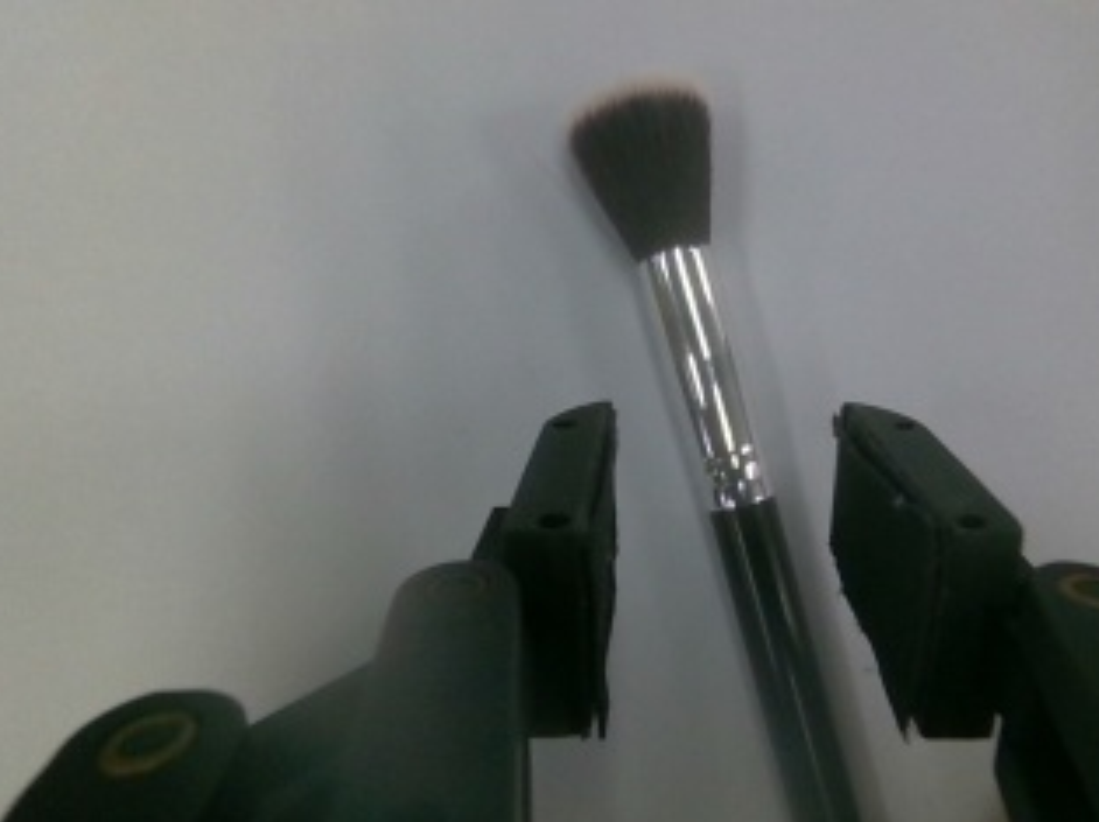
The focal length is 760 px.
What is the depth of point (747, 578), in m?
0.13
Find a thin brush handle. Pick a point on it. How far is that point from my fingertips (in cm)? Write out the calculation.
Where the fingertips would meet: at (720, 476), depth ≈ 11.2 cm
Thin brush handle: at (747, 515), depth ≈ 13.0 cm
Ahead = object depth − fingertip depth = 13.0 − 11.2 = 1.8 cm
Right of the fingertips ≈ 0.6 cm
Down from the fingertips ≈ 0.8 cm
Straight-line distance = √(ahead² + right² + down²) = √(1.8² + 0.6² + 0.8²) = 2.1 cm
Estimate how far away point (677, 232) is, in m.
0.13
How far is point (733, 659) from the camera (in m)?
0.14
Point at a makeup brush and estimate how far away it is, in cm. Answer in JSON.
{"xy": [638, 141], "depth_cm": 12.5}
